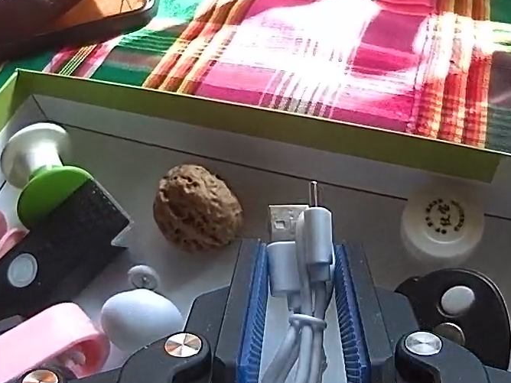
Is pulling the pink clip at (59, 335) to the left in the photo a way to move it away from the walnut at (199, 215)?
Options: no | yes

yes

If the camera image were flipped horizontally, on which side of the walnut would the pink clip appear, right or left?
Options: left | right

right

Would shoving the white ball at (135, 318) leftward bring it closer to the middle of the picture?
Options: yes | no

no

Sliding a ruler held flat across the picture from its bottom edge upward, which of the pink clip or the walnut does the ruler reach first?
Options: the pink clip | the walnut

the pink clip

